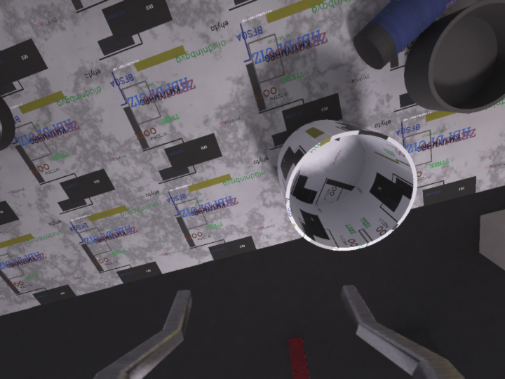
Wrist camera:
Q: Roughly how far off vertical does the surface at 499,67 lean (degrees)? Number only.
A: 1
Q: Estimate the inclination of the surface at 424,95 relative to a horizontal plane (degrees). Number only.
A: 89
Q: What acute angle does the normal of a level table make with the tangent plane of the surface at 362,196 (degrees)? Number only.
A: 1
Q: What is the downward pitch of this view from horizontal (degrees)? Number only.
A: 69
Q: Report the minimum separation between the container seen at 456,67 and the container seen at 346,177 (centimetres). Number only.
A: 6.9
